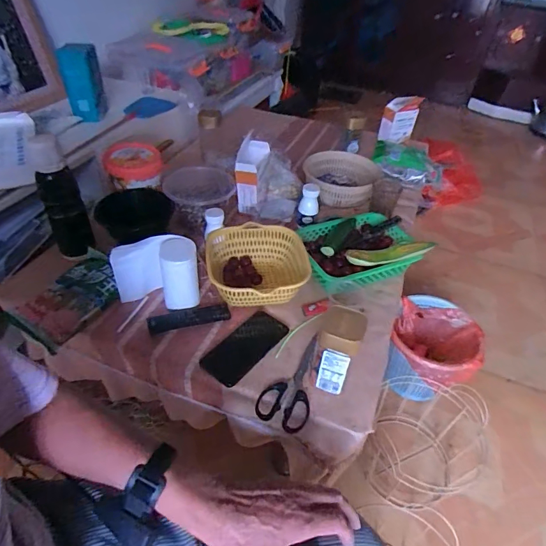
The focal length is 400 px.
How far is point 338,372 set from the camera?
60.3 cm

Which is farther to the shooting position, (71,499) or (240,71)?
(240,71)

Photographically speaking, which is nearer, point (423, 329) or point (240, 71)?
point (423, 329)

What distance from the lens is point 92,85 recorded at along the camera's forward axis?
1.07 meters

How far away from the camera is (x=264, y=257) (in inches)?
34.17

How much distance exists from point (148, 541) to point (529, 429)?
1076 mm

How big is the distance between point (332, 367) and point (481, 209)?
1604mm

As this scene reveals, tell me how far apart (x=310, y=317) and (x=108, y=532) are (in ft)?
1.51

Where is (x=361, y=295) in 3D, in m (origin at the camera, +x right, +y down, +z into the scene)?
(0.185, 0.046, 0.829)

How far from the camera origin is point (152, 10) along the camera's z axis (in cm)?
164.9

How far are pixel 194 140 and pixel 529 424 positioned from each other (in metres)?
1.28

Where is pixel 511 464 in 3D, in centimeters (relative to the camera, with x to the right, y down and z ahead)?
(60.8, 48.6, 101.2)

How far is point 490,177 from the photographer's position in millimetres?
2117

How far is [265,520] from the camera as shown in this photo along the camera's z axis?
15.78 inches

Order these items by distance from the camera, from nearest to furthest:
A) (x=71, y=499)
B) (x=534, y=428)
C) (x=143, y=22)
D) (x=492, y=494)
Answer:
(x=71, y=499), (x=492, y=494), (x=534, y=428), (x=143, y=22)

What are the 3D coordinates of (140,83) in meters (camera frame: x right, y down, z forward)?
(-0.449, -0.644, 1.350)

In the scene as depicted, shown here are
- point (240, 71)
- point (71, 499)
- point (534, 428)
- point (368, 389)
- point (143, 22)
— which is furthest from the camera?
point (240, 71)

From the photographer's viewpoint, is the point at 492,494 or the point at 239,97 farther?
the point at 239,97

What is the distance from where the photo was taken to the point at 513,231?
179.4 cm

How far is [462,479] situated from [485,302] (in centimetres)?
71.0

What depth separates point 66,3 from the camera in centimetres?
129.5

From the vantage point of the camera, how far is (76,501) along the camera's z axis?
42.7 cm

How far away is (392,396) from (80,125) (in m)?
1.14
